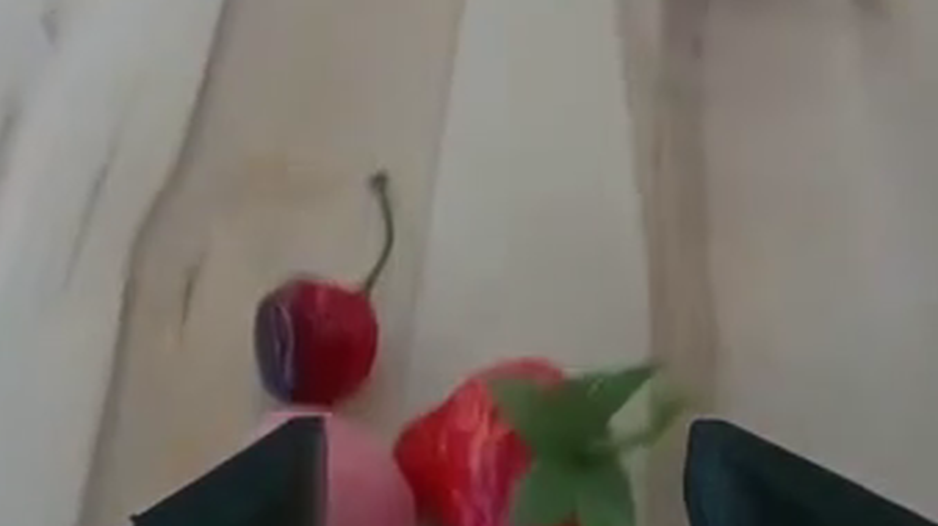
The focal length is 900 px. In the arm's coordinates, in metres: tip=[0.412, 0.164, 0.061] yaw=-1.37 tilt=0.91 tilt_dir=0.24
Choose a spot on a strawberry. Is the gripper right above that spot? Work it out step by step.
Strawberry: pixel (521, 466)
Spot straight below the gripper: (507, 521)
Gap right in the picture: about 0.002 m
Gap up in the picture: about 0.007 m
Picture right, in the arm's axes = (cos(yaw), sin(yaw)) = (cos(-1.37), sin(-1.37)) = (0.199, -0.980)
Picture up, in the arm's axes = (-sin(yaw), cos(yaw)) = (0.980, 0.199)
Move = gap right * picture right + gap up * picture up = 0.002 * (0.199, -0.980) + 0.007 * (0.980, 0.199) = (0.007, -0.001) m
Target = tip + move = (0.412, 0.164) + (0.007, -0.001) = (0.419, 0.163) m
Length of the move = sqrt(0.007^2 + (-0.001)^2) = 0.007 m
Lined up (within 0.02 m)? 0.007 < 0.02, so yes
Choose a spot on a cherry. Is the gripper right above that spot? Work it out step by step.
Cherry: pixel (319, 336)
Spot straight below the gripper: (507, 521)
Gap right in the picture: about -0.030 m
Gap up in the picture: about 0.033 m
Picture right, in the arm's axes = (cos(yaw), sin(yaw)) = (cos(-1.37), sin(-1.37)) = (0.199, -0.980)
Picture up, in the arm's axes = (-sin(yaw), cos(yaw)) = (0.980, 0.199)
Move = gap right * picture right + gap up * picture up = -0.030 * (0.199, -0.980) + 0.033 * (0.980, 0.199) = (0.026, 0.036) m
Target = tip + move = (0.412, 0.164) + (0.026, 0.036) = (0.438, 0.200) m
Length of the move = sqrt(0.026^2 + 0.036^2) = 0.044 m
Lined up (within 0.02 m)? 0.044 >= 0.02, so no
